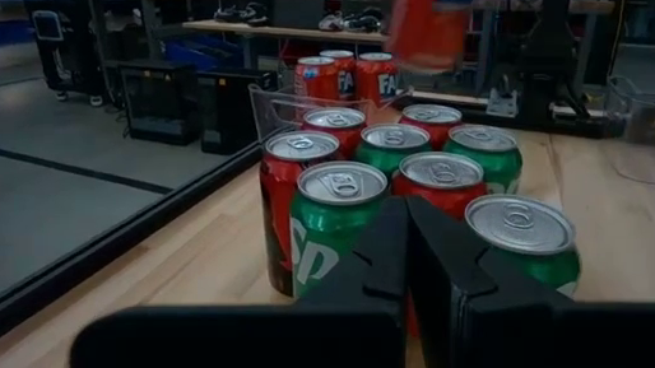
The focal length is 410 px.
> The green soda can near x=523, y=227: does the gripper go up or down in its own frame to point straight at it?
In gripper coordinates, the vertical direction toward the green soda can near x=523, y=227 is down.
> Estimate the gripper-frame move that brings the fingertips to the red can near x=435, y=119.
The hand-frame displacement from the fingertips to the red can near x=435, y=119 is 5.3 cm right, 5.2 cm down and 26.3 cm forward.
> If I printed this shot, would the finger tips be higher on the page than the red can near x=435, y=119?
No.
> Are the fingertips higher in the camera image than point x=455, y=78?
No.
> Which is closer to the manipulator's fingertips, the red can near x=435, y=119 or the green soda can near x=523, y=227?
Of the red can near x=435, y=119 and the green soda can near x=523, y=227, the one with less distance to the fingertips is the green soda can.
